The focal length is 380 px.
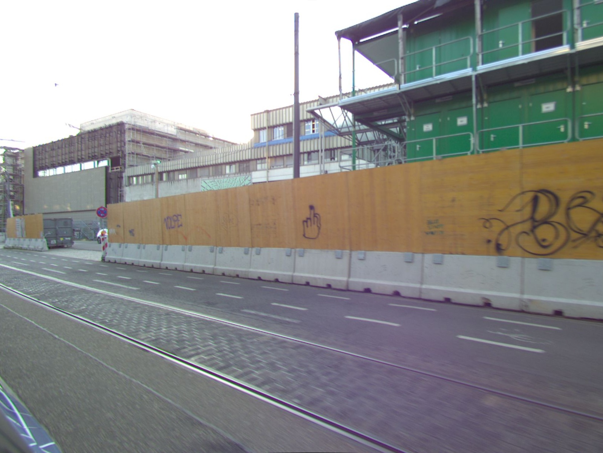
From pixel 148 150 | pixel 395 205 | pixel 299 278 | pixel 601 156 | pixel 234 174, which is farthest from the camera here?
pixel 148 150

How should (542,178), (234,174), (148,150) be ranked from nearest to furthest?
1. (542,178)
2. (234,174)
3. (148,150)

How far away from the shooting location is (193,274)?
1451 centimetres

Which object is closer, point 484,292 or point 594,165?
point 594,165

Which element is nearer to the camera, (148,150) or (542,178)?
(542,178)

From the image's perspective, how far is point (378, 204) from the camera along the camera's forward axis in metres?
9.05

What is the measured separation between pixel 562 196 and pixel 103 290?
35.2 ft

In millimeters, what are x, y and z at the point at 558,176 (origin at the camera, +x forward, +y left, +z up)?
(6556, -4594, 871)

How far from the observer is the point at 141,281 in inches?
489

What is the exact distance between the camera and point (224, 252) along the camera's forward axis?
1339 centimetres

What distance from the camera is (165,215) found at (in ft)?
53.1

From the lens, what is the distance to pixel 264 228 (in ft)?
39.3

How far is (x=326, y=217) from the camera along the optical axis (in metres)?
10.1

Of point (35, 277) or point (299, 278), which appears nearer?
point (299, 278)

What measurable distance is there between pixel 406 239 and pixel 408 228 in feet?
0.88

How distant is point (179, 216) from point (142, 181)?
5143cm

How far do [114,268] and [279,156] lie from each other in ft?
101

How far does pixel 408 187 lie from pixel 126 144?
65.8m

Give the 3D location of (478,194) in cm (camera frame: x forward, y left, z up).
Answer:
(746, -358, 63)

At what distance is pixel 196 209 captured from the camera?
47.5 feet

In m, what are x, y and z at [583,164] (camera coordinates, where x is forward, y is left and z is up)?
(6.31, -4.86, 1.05)

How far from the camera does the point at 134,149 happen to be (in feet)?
217

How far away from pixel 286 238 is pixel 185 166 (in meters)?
48.0
